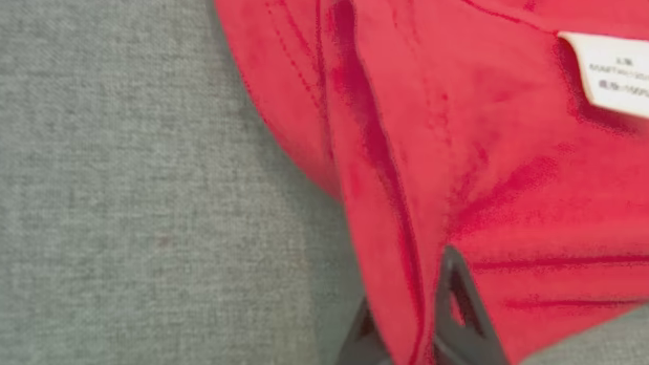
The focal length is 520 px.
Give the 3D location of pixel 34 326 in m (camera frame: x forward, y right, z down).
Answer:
(0.107, -0.057, 0.029)

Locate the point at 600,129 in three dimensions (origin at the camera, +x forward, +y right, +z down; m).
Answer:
(0.136, 0.078, -0.016)

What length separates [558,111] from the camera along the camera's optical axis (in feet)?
0.439

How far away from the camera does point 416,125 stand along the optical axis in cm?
11.1

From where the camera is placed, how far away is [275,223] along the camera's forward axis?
12.1 centimetres

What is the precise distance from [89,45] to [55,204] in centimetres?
4.0

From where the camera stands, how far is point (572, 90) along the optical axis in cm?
13.7

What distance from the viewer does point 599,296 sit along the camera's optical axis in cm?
12.3

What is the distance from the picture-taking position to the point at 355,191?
106 millimetres

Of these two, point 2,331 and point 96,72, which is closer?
point 2,331

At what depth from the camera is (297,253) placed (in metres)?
0.119

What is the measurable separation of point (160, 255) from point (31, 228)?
2.6cm

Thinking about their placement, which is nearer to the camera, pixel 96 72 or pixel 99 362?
pixel 99 362

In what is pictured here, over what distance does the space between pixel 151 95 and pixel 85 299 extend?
1.90 inches

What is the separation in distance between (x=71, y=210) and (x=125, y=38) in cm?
4.4

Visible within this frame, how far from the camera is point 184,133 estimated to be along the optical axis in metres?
0.126

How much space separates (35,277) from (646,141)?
15.8cm

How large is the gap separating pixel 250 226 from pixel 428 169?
4.3 cm

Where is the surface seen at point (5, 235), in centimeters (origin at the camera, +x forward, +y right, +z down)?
(11.2, -6.4, 1.1)

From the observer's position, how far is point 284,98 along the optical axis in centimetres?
12.7
